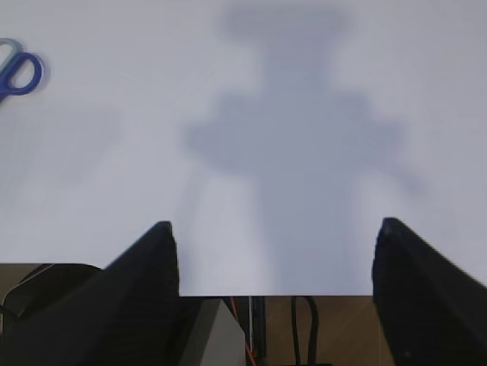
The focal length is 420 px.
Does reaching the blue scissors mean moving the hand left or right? Left.
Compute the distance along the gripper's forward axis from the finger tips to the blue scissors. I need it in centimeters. 23.1 centimetres.
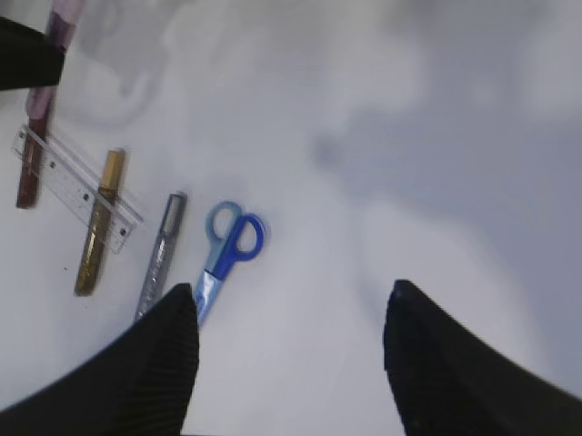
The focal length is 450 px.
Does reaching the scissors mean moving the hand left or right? Left.
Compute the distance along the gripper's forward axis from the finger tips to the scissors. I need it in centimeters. 19.7 centimetres.
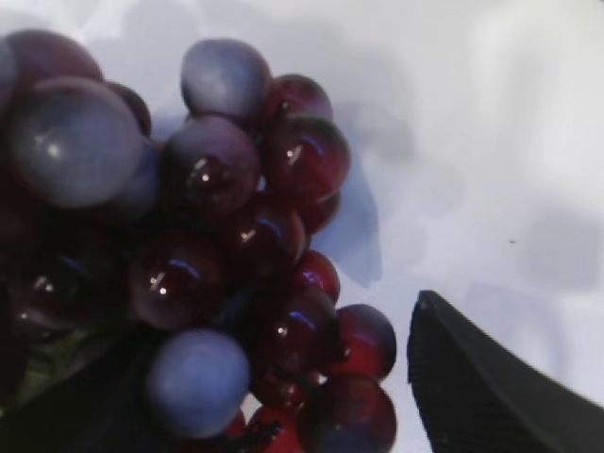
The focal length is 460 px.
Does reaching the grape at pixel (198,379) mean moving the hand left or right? Left.
